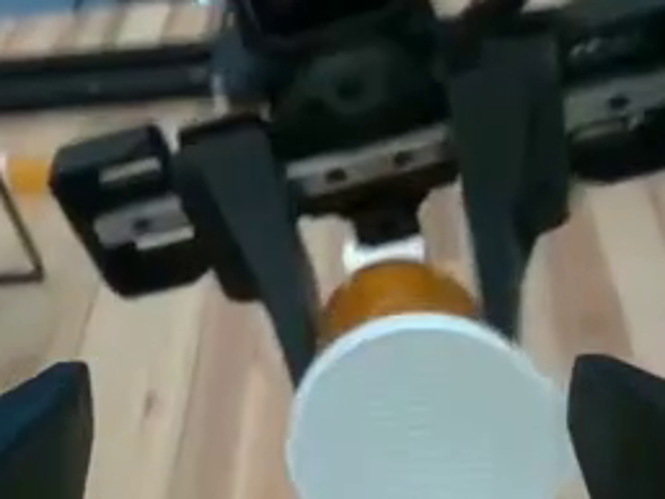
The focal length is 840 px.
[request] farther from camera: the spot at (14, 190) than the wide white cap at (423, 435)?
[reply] Yep
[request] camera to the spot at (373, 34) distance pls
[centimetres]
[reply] 24.3 cm
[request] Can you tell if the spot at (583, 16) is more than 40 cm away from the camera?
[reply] Nope
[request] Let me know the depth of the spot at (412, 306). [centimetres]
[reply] 16.4 cm
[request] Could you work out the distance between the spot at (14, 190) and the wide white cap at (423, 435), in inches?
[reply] 23.3 in
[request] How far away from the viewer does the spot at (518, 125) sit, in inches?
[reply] 8.4 in
